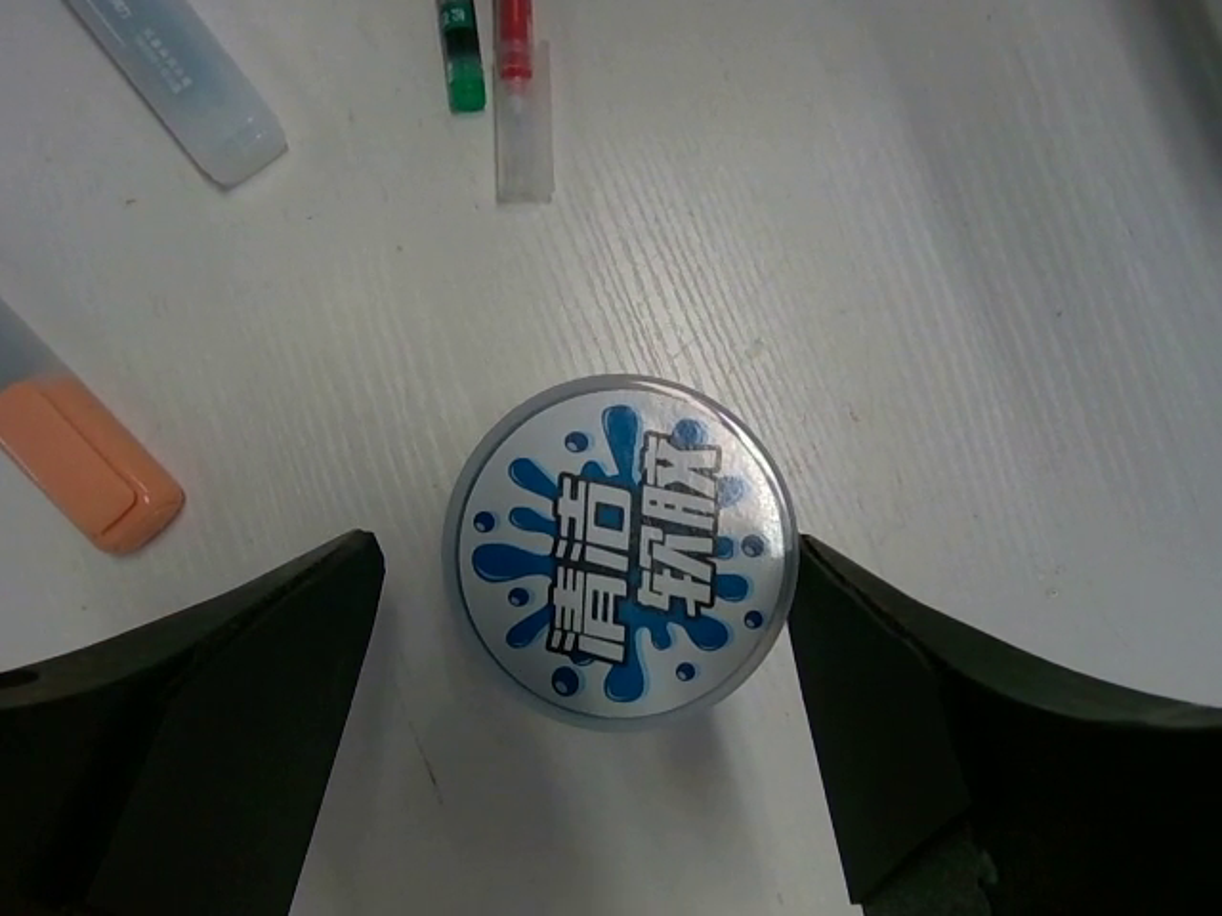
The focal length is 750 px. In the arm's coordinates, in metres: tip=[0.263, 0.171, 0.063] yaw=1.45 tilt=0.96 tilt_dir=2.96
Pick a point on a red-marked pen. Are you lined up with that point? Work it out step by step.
Red-marked pen: at (516, 96)
Going straight down, the gripper lands at: (579, 552)
Offset right in the picture ≈ -0.016 m
Offset up in the picture ≈ 0.119 m
Picture right, in the arm's axes = (cos(yaw), sin(yaw)) = (cos(1.45), sin(1.45)) = (0.121, 0.993)
Picture up, in the arm's axes = (-sin(yaw), cos(yaw)) = (-0.993, 0.121)
Move = offset right · picture right + offset up · picture up = -0.016 · (0.121, 0.993) + 0.119 · (-0.993, 0.121) = (-0.120, -0.001) m
New position = tip + move = (0.263, 0.171) + (-0.120, -0.001) = (0.143, 0.170) m
Length of the move = √((-0.120)² + (-0.001)²) = 0.120 m
Lined up (within 0.02 m)? 0.120 ≥ 0.02, so no
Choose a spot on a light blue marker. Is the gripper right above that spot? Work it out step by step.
Light blue marker: at (172, 77)
Going straight down, the gripper lands at: (579, 552)
Offset right in the picture ≈ -0.104 m
Offset up in the picture ≈ 0.119 m
Picture right, in the arm's axes = (cos(yaw), sin(yaw)) = (cos(1.45), sin(1.45)) = (0.121, 0.993)
Picture up, in the arm's axes = (-sin(yaw), cos(yaw)) = (-0.993, 0.121)
Move = offset right · picture right + offset up · picture up = -0.104 · (0.121, 0.993) + 0.119 · (-0.993, 0.121) = (-0.131, -0.089) m
New position = tip + move = (0.263, 0.171) + (-0.131, -0.089) = (0.132, 0.082) m
Length of the move = √((-0.131)² + (-0.089)²) = 0.158 m
Lined up (within 0.02 m)? 0.158 ≥ 0.02, so no
